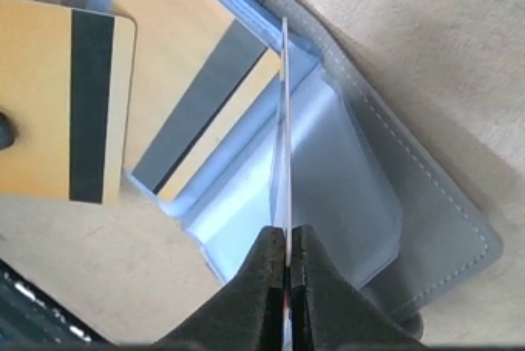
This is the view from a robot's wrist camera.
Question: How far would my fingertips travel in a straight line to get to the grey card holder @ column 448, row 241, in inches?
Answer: My estimate: 2.7 in.

